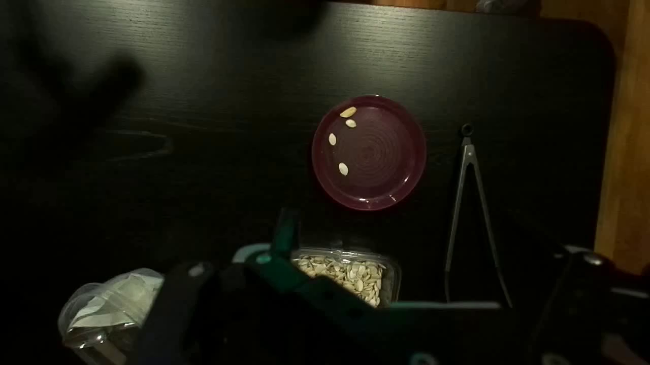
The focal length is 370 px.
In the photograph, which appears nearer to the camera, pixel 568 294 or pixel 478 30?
pixel 568 294

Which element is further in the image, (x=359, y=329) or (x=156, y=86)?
(x=156, y=86)

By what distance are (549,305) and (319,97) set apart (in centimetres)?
54.2

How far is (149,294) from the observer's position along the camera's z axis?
52.1 centimetres

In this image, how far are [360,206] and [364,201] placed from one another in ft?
0.042

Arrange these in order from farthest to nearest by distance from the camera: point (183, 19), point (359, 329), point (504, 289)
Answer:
point (504, 289) → point (183, 19) → point (359, 329)

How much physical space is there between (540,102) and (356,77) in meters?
0.313

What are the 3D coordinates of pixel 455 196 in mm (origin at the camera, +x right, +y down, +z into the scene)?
(215, 21, 622)

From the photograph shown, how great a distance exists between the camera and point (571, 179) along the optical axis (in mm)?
646

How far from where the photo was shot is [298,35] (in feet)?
1.926

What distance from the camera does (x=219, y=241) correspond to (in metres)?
0.611

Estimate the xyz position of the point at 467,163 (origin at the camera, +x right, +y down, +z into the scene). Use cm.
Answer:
(23.2, -3.4, 61.6)

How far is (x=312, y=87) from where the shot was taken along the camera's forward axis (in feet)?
1.958

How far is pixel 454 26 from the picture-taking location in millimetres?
603

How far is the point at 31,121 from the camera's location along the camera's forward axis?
1.867ft

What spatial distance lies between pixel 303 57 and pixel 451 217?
36.1cm

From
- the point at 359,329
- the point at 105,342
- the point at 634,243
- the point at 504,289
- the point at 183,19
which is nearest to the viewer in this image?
the point at 359,329

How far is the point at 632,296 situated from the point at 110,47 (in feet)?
2.184

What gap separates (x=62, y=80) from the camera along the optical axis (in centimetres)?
56.7

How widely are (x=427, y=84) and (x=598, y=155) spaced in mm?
328

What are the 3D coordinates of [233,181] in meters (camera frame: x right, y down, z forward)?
(-0.150, -0.004, 0.603)

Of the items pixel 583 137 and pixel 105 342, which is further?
pixel 583 137

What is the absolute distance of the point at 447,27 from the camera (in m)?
0.603
